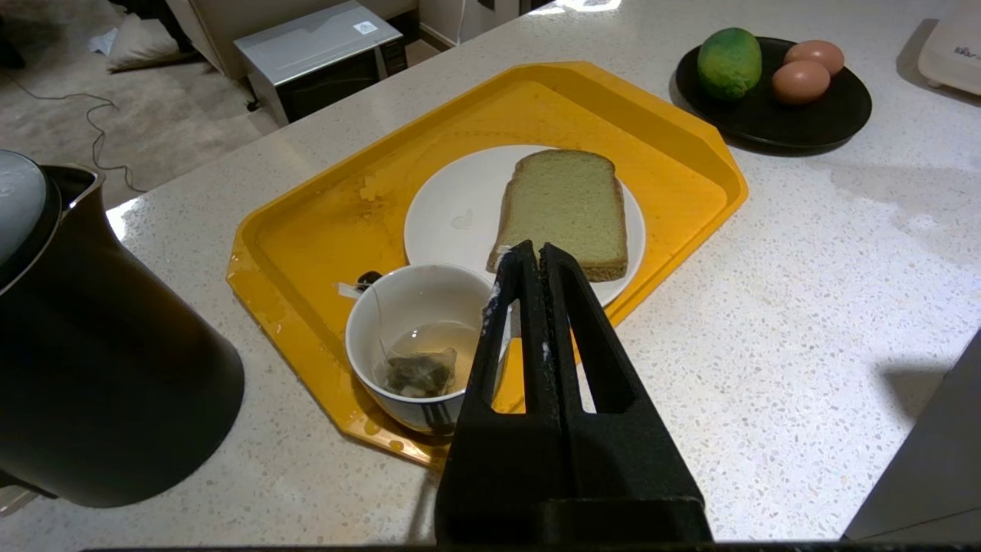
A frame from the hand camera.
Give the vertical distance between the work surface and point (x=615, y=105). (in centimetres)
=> 1.7
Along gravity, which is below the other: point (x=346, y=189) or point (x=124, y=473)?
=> point (x=346, y=189)
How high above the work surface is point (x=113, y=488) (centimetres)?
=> 2.5
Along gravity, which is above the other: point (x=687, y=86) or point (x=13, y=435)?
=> point (x=13, y=435)
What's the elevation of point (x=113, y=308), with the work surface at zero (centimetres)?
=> 12.6
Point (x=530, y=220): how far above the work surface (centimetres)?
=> 2.5
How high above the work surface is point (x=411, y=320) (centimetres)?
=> 6.1
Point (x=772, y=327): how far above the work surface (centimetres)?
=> 0.0
